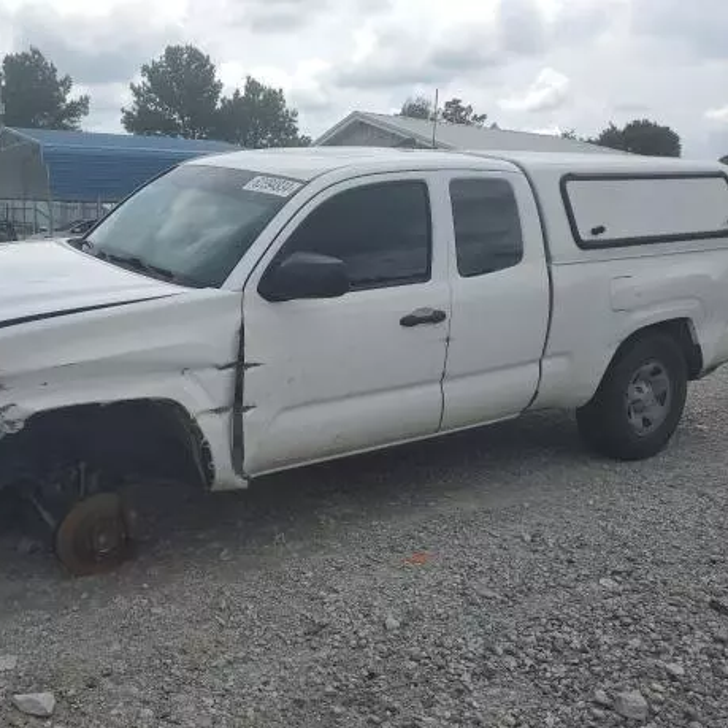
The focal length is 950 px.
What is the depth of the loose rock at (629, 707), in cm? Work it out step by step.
Edge pixels: (613, 706), (649, 706)
True span ≈ 12.4 cm
Span in the image = 649 - 613 = 36 px
Depth = focal length × true span / span in the image = 950 × 12.4 / 36 = 327.2 cm
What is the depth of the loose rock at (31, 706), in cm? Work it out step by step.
Edge pixels: (12, 703), (56, 699)
True span ≈ 15.2 cm
Span in the image = √((56 - 12)² + (703 - 699)²) = 44 px
Depth = focal length × true span / span in the image = 950 × 15.2 / 44 = 328.2 cm
